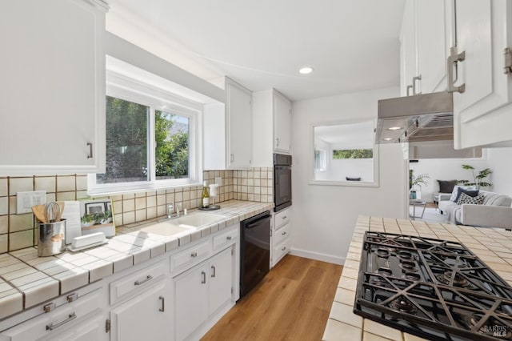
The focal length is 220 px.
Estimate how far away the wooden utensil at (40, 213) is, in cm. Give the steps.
Endpoints: (38, 204), (41, 222)
Physical span: about 9.4 cm
Span in pixels = sqrt((41 - 38)^2 + (222 - 204)^2) = 18 px
Depth = focal length * physical span / span in pixels = 220 * 9.4 / 18 = 114.9 cm
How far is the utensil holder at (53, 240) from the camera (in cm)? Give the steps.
Endpoints: (51, 222), (51, 256)
Physical span: about 17.1 cm
Span in pixels = 256 - 222 = 34 px
Depth = focal length * physical span / span in pixels = 220 * 17.1 / 34 = 110.6 cm
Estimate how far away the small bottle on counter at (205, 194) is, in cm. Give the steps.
Endpoints: (205, 180), (205, 208)
Physical span: about 29.9 cm
Span in pixels = 208 - 180 = 28 px
Depth = focal length * physical span / span in pixels = 220 * 29.9 / 28 = 234.9 cm
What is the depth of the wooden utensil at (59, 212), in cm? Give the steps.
Endpoints: (60, 201), (60, 220)
Physical span: about 10.3 cm
Span in pixels = 220 - 201 = 19 px
Depth = focal length * physical span / span in pixels = 220 * 10.3 / 19 = 119.3 cm
